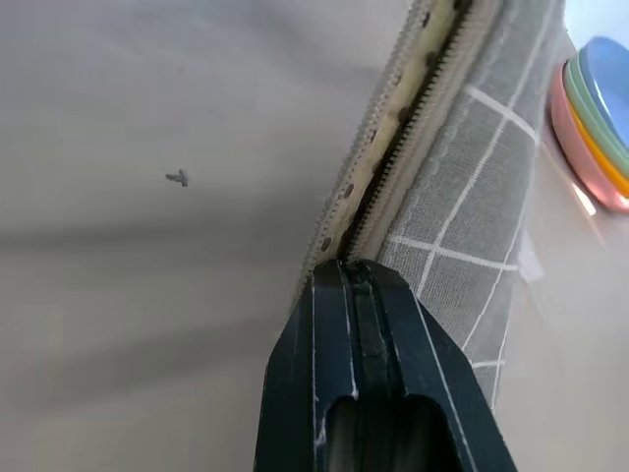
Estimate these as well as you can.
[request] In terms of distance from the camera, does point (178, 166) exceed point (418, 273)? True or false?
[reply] True
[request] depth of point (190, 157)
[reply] 15.7 centimeters
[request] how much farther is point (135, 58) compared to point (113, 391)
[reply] 4.6 centimeters
